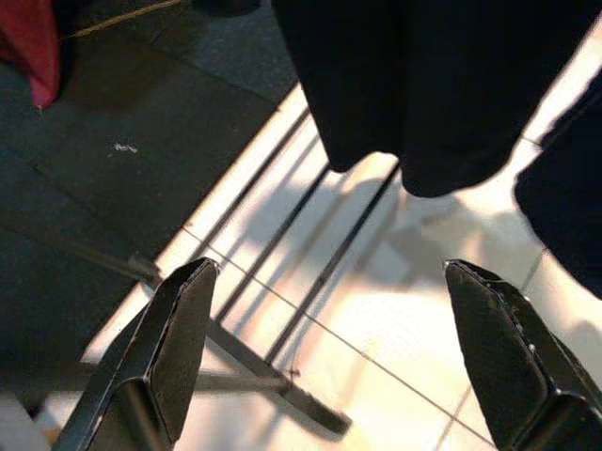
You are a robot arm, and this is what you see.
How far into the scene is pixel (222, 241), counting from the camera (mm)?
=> approximately 798 mm
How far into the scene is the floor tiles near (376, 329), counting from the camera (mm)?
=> approximately 681 mm
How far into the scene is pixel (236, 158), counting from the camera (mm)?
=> approximately 867 mm
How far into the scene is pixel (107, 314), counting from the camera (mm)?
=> approximately 774 mm
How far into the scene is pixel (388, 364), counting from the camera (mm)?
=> approximately 657 mm
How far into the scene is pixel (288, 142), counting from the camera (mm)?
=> approximately 869 mm
